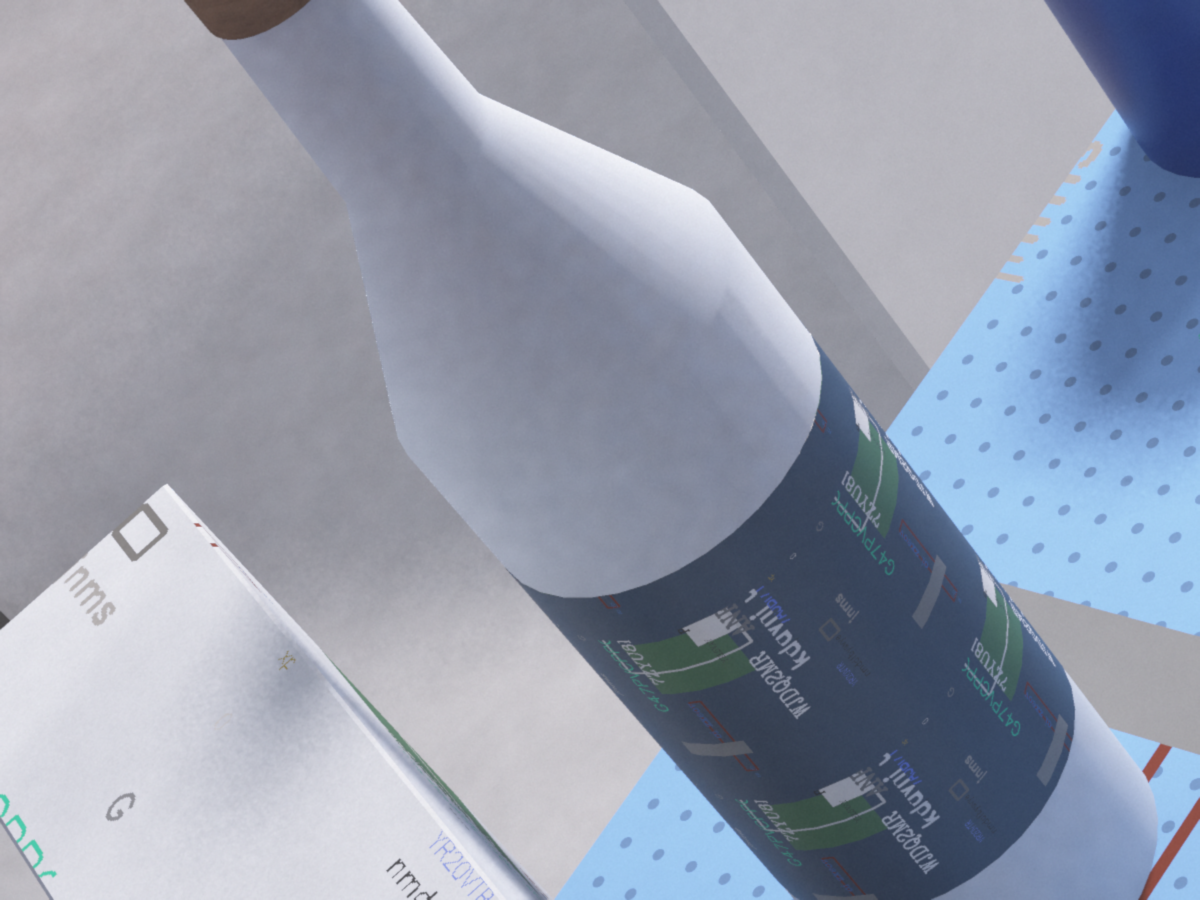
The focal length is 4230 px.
Question: How distant is the point at (792, 723) from the point at (1013, 619) in centimeters?
Answer: 6.2

Question: Tell me the distance from the viewpoint to the point at (1013, 619). Give it in centimeters.
Answer: 87.2

Question: Between the point at (420, 582) and the point at (523, 394), which is nearer the lens?
Answer: point at (523, 394)

Question: I need the actual distance from the point at (474, 78) to the point at (523, 394), not the on-screen one. Give it in centimeters.
Answer: 226.6

